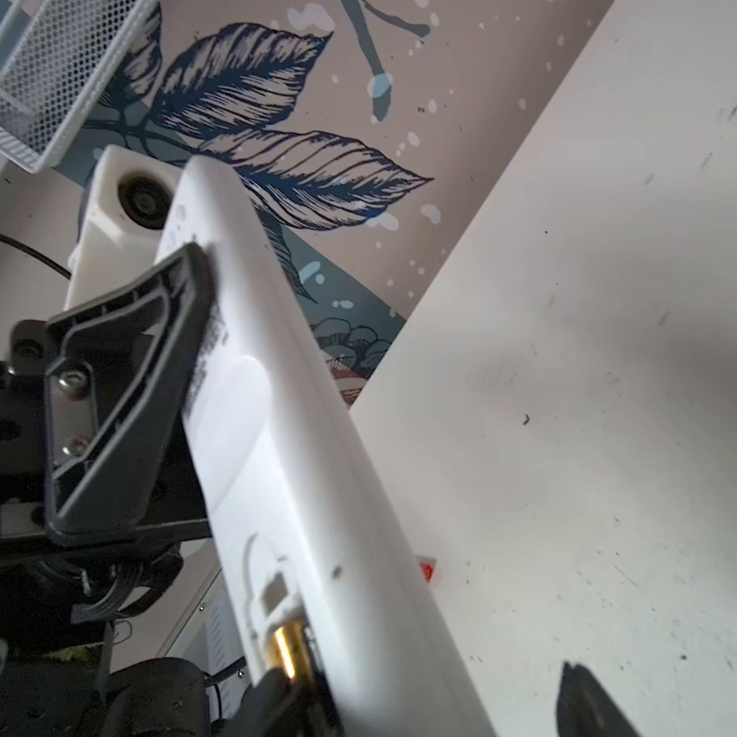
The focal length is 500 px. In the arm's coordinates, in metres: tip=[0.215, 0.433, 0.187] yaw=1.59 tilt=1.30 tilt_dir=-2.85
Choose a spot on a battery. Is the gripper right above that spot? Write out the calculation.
Battery: at (312, 674)
Where the gripper would land: (424, 689)
Error right in the picture: about -0.011 m
Error up in the picture: about 0.001 m
Picture right, in the arm's axes = (cos(yaw), sin(yaw)) = (cos(1.59), sin(1.59)) = (-0.019, 1.000)
Picture up, in the arm's axes = (-sin(yaw), cos(yaw)) = (-1.000, -0.019)
Move = error right * picture right + error up * picture up = -0.011 * (-0.019, 1.000) + 0.001 * (-1.000, -0.019) = (-0.001, -0.011) m
Target = tip + move = (0.215, 0.433) + (-0.001, -0.011) = (0.214, 0.422) m
Distance to move = sqrt((-0.001)^2 + (-0.011)^2) = 0.011 m
Lined up (within 0.02 m)? 0.011 < 0.02, so yes
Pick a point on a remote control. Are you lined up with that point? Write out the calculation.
Remote control: at (306, 448)
Where the gripper would land: (424, 689)
Error right in the picture: about 0.002 m
Error up in the picture: about 0.033 m
Picture right, in the arm's axes = (cos(yaw), sin(yaw)) = (cos(1.59), sin(1.59)) = (-0.019, 1.000)
Picture up, in the arm's axes = (-sin(yaw), cos(yaw)) = (-1.000, -0.019)
Move = error right * picture right + error up * picture up = 0.002 * (-0.019, 1.000) + 0.033 * (-1.000, -0.019) = (-0.033, 0.001) m
Target = tip + move = (0.215, 0.433) + (-0.033, 0.001) = (0.182, 0.434) m
Distance to move = sqrt((-0.033)^2 + 0.001^2) = 0.033 m
Lined up (within 0.02 m)? 0.033 >= 0.02, so no
